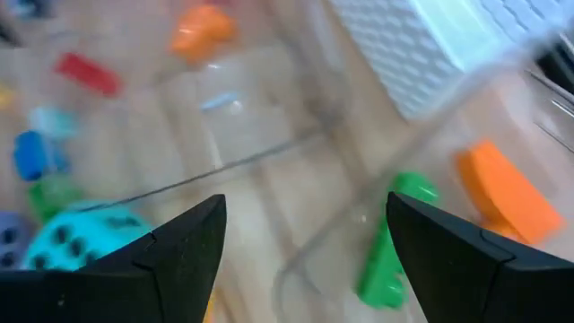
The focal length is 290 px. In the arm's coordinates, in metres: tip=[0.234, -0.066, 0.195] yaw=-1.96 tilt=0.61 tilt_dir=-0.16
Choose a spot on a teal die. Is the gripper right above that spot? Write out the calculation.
Teal die: at (82, 234)
Going straight down, the gripper lands at: (326, 223)
Gap right in the image ≈ -0.207 m
Gap up in the image ≈ -0.011 m
Image right, in the arm's axes = (cos(yaw), sin(yaw)) = (cos(-1.96), sin(-1.96)) = (-0.379, -0.925)
Image up, in the arm's axes = (-sin(yaw), cos(yaw)) = (0.925, -0.379)
Move = gap right × image right + gap up × image up = -0.207 × (-0.379, -0.925) + (-0.011) × (0.925, -0.379) = (0.068, 0.196) m
New position = tip + move = (0.234, -0.066) + (0.068, 0.196) = (0.302, 0.130) m
Length of the move = √(0.068² + 0.196²) = 0.207 m
Lined up (within 0.02 m)? 0.207 ≥ 0.02, so no
